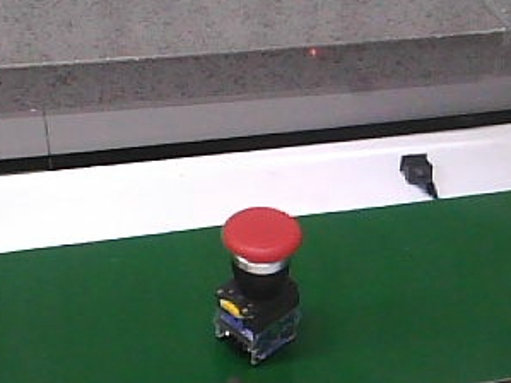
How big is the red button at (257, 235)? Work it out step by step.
Actual span: about 3.6 cm
Edges: (223, 235), (301, 235)
Apparent span = 301 - 223 = 78 px
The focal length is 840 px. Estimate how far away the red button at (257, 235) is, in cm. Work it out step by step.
Distance = focal length * actual span / apparent span = 840 * 3.6 / 78 = 38.8 cm
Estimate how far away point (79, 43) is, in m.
0.632
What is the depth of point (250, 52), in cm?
63.2
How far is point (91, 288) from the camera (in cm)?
47.0
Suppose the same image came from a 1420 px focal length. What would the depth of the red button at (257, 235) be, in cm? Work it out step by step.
Distance = focal length * actual span / apparent span = 1420 * 3.6 / 78 = 65.5 cm
